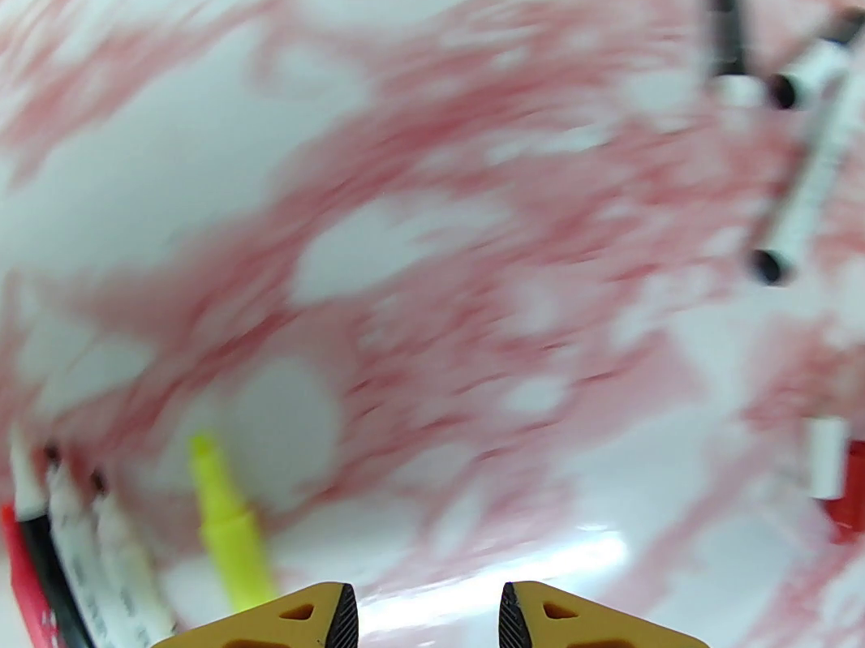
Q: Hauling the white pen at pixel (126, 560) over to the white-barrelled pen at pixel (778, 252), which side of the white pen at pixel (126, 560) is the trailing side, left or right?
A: left
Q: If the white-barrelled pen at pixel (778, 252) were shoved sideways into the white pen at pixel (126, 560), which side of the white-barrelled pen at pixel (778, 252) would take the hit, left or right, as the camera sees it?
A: left
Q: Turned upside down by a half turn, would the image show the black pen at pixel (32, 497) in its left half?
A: no
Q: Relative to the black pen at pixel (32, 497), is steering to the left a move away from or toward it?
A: toward
